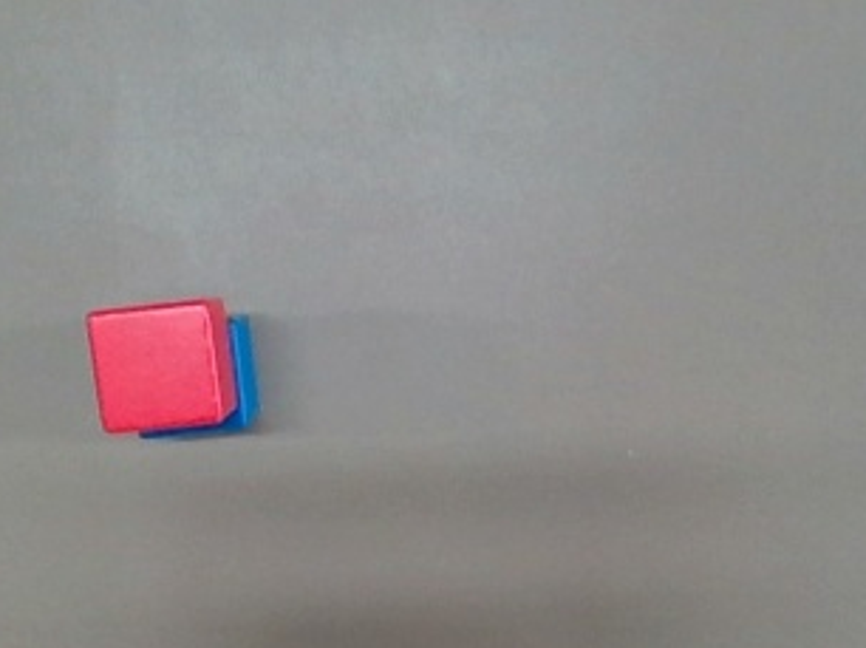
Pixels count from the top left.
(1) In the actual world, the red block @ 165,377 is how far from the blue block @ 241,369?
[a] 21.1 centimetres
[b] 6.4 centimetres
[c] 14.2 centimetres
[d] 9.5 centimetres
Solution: b
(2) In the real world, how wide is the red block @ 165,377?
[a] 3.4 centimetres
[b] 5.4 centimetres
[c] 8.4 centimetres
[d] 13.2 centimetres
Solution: b
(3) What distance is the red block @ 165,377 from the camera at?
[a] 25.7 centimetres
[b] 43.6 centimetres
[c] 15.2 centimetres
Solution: b
